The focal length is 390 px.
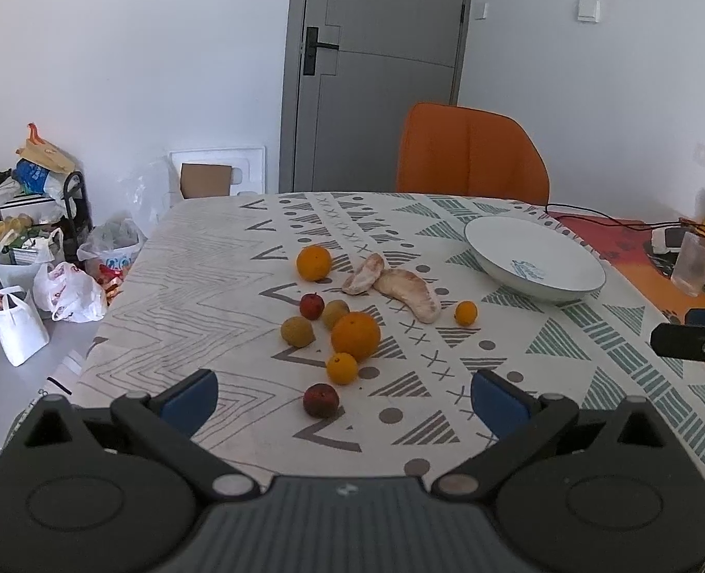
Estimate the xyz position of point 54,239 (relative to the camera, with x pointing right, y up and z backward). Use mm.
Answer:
(-1270, 195, -1266)

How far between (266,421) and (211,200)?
0.452 meters

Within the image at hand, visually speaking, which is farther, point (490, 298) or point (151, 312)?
point (490, 298)

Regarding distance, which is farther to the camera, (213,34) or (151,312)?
(213,34)

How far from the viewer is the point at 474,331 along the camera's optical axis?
0.376 meters

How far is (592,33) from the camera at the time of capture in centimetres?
89.6

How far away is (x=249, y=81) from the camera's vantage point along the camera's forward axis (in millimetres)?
1526

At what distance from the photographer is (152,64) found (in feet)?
4.409

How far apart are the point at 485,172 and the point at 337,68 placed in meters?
1.017

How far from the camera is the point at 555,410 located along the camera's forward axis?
83mm

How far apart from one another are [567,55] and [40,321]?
2230 millimetres

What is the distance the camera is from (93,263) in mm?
1452

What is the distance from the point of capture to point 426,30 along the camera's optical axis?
1.564m

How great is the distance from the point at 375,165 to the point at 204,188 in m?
0.852

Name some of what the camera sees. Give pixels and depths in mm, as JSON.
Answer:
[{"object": "tablecloth", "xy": [531, 381], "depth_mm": 318}]

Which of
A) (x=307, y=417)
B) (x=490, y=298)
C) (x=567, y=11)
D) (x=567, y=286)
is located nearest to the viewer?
(x=307, y=417)

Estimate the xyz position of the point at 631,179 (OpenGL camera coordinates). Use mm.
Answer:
(842, 319, -899)

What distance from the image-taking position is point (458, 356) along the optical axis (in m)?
0.341
